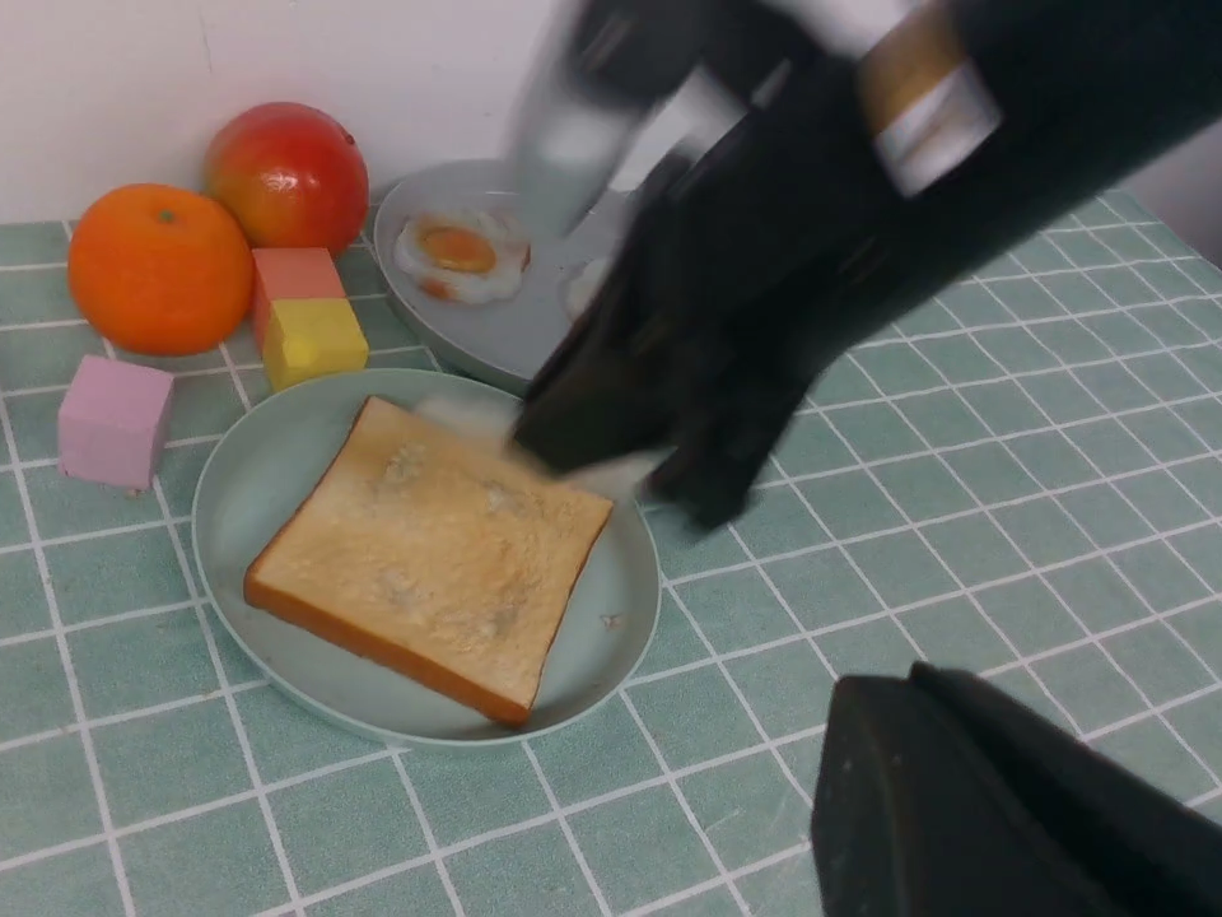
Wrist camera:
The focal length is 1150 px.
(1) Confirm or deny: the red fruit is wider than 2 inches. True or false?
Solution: true
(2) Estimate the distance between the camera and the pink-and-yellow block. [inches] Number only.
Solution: 19.4
